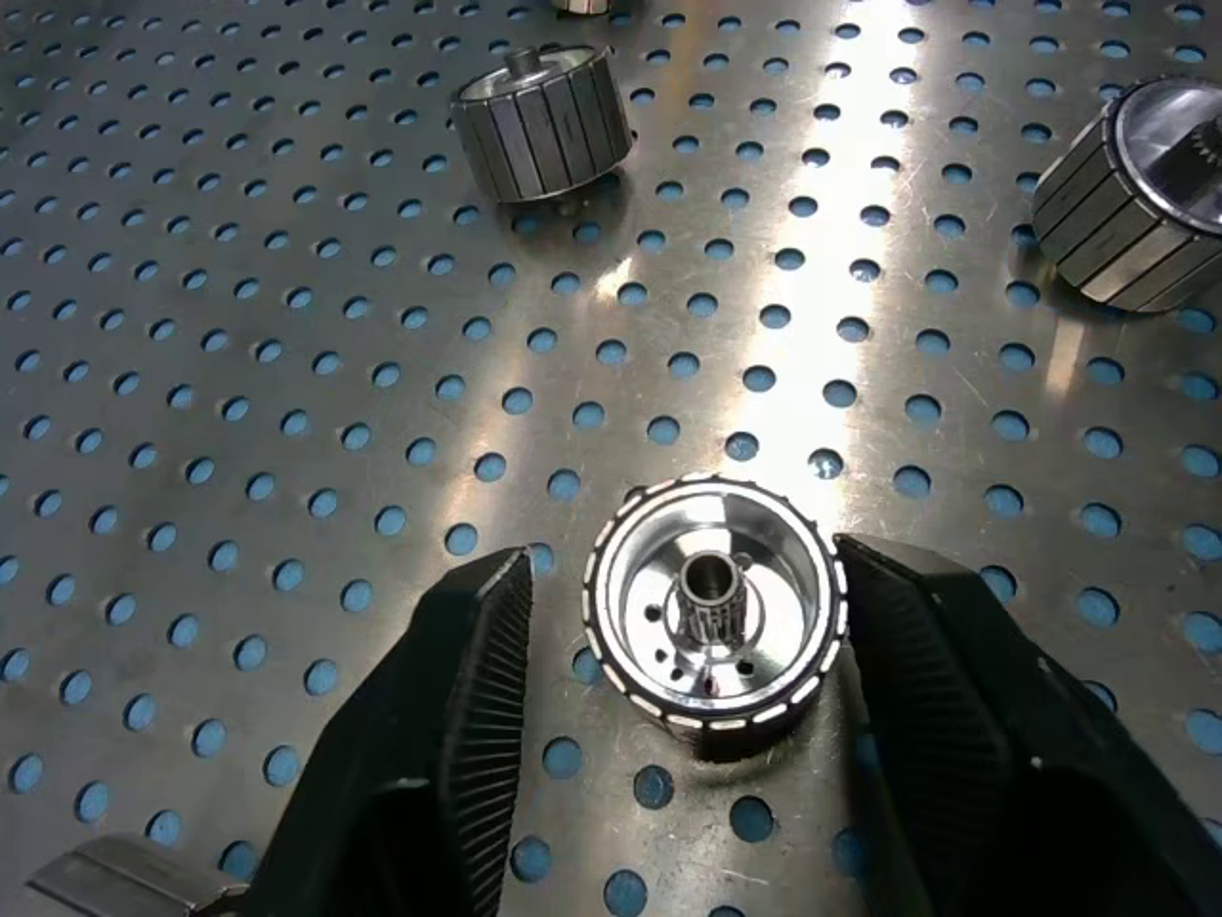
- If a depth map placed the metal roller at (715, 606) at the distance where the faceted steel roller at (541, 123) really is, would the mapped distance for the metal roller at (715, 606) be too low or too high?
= too high
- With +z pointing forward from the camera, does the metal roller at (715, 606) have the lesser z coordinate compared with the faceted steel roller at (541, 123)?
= yes
